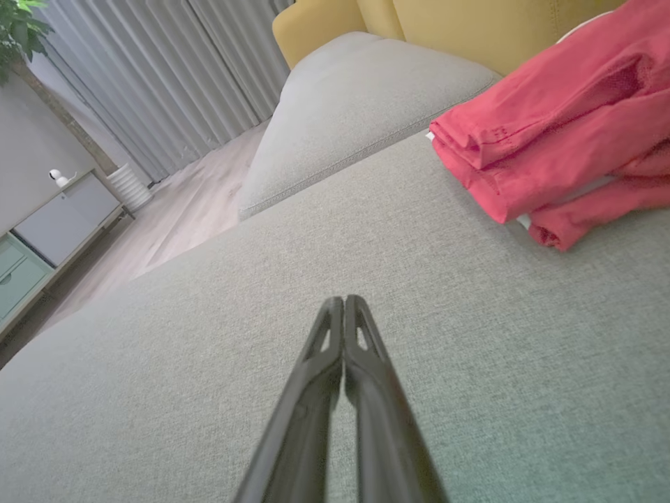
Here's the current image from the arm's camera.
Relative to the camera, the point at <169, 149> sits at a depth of 384.8 cm.
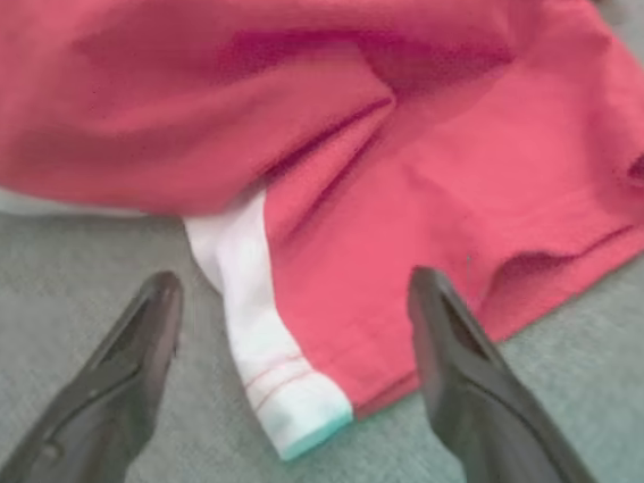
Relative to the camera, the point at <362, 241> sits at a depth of 16.0 cm.
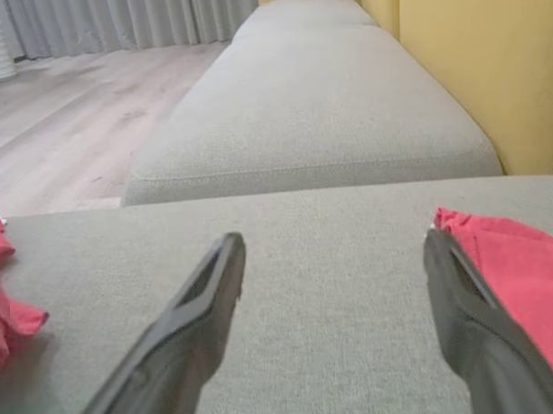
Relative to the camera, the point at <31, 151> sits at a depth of 184.1 cm.
